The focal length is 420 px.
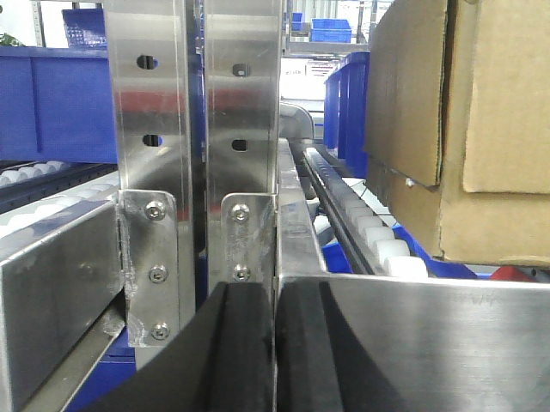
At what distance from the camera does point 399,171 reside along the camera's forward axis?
37.8 centimetres

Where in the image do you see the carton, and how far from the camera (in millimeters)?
(473, 129), 251 millimeters

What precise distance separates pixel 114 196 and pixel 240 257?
0.318 feet

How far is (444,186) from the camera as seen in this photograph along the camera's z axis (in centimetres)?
27.1

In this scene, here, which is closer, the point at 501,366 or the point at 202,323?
the point at 202,323

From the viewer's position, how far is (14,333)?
192mm

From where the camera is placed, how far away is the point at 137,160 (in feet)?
0.926

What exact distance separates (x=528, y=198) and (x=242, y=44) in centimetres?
19.7

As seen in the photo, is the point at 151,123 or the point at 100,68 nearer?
the point at 151,123

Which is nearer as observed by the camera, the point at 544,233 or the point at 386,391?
the point at 386,391

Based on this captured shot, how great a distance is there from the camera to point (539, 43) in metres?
0.237

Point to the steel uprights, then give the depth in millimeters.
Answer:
(245, 111), 277 millimeters

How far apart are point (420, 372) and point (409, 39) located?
0.264 meters

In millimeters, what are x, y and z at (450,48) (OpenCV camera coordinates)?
(116, -86, 267)

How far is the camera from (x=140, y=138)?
0.278 m

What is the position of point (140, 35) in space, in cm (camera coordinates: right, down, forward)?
(-7.4, -9.1, 25.7)

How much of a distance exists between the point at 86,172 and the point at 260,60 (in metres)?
0.629

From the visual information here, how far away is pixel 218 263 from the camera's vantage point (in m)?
0.309

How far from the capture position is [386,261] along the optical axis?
0.959 ft
